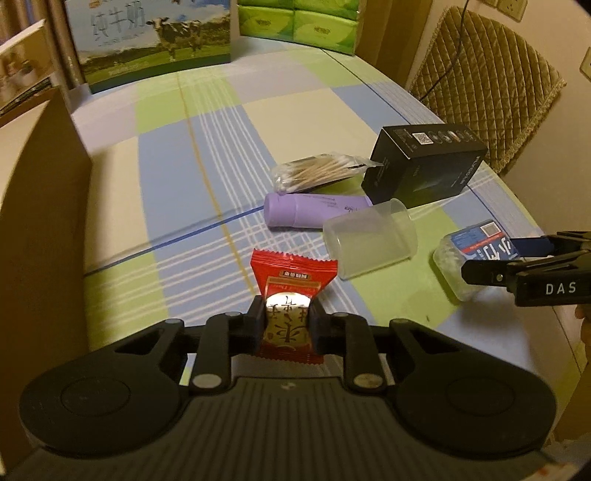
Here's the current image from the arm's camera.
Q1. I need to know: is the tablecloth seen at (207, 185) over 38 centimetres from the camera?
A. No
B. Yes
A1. A. No

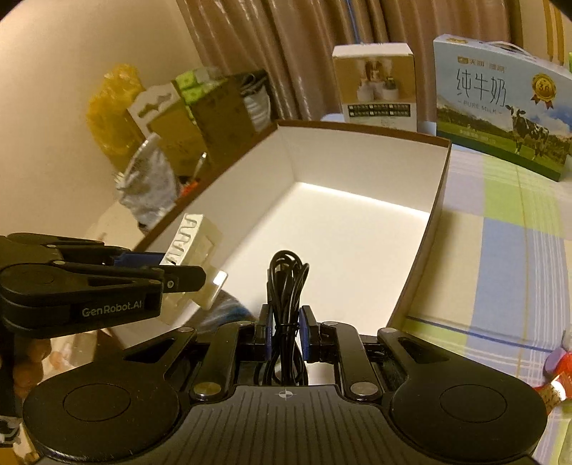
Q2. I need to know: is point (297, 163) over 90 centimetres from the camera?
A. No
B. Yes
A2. A. No

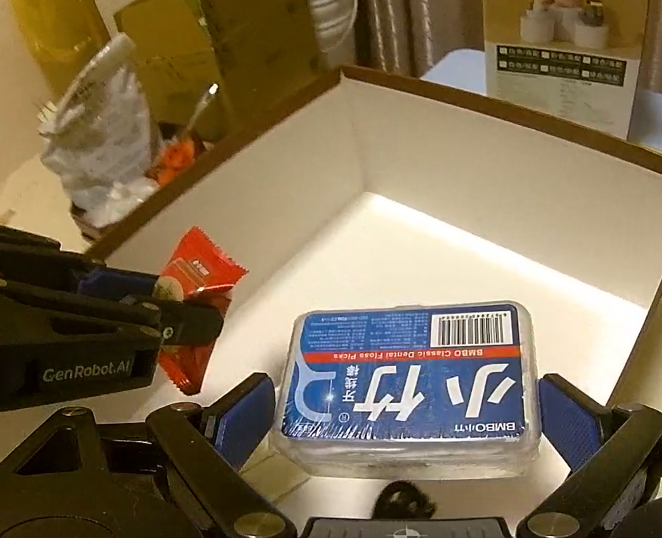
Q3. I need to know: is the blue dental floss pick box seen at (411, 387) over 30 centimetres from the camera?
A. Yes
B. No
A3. B. No

